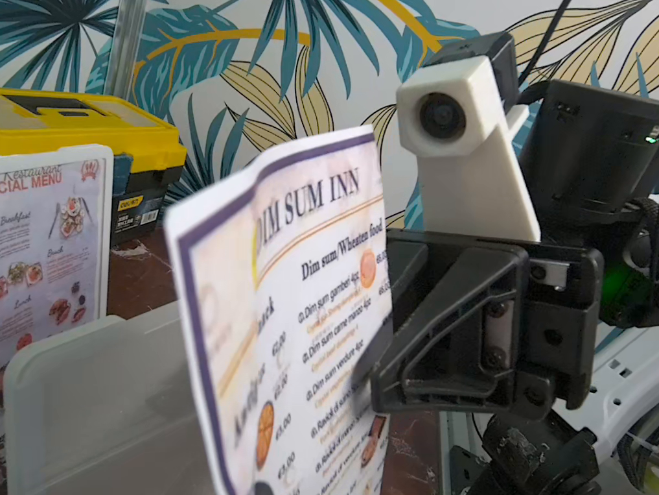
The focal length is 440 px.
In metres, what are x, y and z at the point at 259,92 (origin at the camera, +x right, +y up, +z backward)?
(-0.126, 0.252, -0.750)

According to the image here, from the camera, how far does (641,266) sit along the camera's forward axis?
29.3 cm

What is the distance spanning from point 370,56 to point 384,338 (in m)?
0.614

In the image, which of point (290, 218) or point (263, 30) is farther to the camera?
point (263, 30)

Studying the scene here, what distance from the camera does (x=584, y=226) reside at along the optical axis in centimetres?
26.0

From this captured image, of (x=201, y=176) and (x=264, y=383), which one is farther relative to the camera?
(x=201, y=176)

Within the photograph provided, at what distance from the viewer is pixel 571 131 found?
24.8 cm

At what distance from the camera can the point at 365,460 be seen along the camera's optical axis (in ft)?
0.537

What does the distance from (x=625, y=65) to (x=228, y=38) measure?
0.571 metres

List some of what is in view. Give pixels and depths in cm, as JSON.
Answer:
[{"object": "empty rack", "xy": [110, 459], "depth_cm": 20.5}]

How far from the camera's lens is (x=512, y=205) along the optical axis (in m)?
0.209

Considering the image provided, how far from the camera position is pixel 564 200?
0.257 m

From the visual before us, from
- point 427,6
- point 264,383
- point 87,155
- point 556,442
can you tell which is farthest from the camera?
point 427,6

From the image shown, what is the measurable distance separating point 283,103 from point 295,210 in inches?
26.97

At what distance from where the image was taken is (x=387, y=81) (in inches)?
27.80

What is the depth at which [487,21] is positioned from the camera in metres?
0.663

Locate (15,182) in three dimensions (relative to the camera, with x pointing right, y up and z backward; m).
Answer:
(-0.229, 0.045, -0.280)
